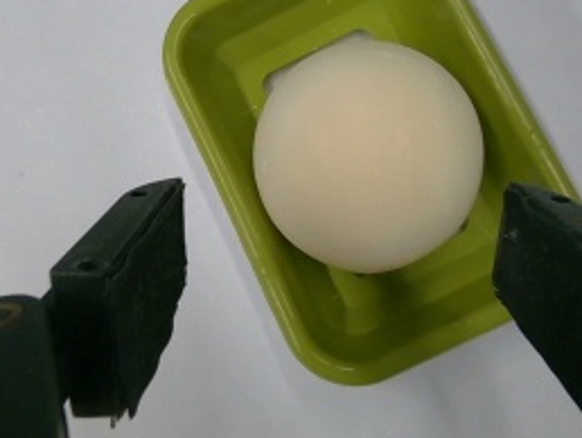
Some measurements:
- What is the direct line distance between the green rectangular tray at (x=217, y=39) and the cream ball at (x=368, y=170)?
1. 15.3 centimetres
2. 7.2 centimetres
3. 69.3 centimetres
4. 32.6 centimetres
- 2
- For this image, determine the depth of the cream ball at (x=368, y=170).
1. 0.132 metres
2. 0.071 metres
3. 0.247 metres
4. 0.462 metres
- 1
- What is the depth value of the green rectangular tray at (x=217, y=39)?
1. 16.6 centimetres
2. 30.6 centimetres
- 1
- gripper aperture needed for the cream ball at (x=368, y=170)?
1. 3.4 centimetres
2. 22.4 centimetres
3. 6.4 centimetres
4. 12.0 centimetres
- 3
